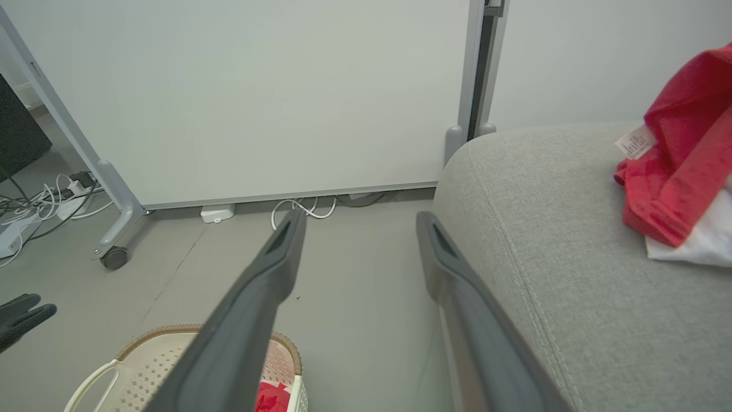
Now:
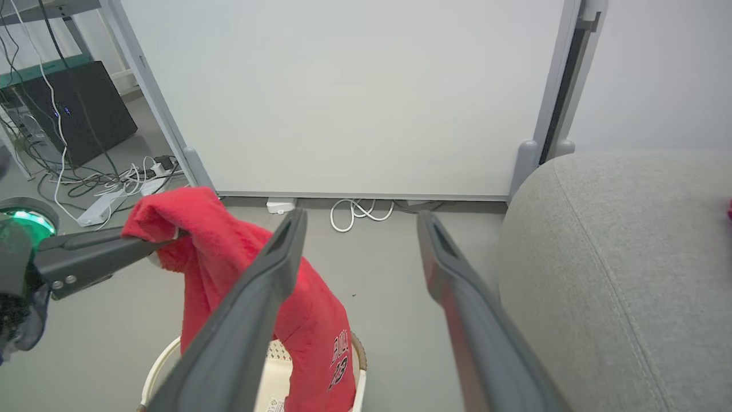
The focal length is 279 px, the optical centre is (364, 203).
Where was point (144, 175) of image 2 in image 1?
[59, 196]
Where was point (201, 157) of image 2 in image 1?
[117, 169]
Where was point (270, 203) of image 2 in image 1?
[204, 213]
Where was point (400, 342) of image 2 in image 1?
[346, 338]
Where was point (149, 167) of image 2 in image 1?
[65, 186]
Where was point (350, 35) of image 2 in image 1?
[264, 27]
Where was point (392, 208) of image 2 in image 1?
[335, 204]
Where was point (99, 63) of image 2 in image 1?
[2, 78]
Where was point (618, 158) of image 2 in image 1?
[523, 135]
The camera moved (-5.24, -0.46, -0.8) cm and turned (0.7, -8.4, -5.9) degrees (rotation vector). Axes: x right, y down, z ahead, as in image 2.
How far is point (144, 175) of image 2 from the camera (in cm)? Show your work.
Same point in image 1: (59, 196)
Lens distortion: too large to triangulate
Depth by eye: about 122.5 cm
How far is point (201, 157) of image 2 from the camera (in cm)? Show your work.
Same point in image 1: (117, 169)
Lens distortion: too large to triangulate
Depth by eye: about 85.4 cm
